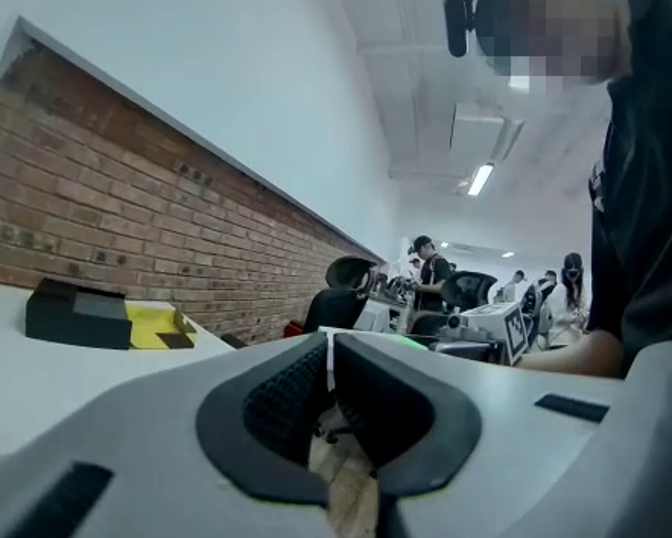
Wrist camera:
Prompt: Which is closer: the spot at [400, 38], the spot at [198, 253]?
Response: spot at [198, 253]

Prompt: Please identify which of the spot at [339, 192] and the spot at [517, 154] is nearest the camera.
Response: spot at [339, 192]

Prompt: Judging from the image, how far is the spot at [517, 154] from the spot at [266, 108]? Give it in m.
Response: 3.79

